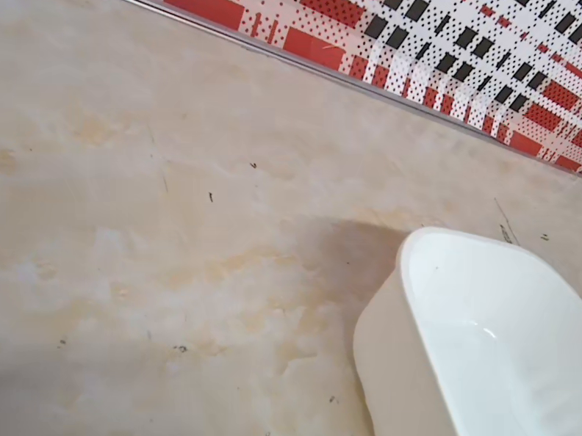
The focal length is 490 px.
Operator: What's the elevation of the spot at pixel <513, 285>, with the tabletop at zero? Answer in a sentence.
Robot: Its height is 4.5cm.
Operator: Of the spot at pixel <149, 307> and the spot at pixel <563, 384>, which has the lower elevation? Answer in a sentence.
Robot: The spot at pixel <149, 307> is lower.
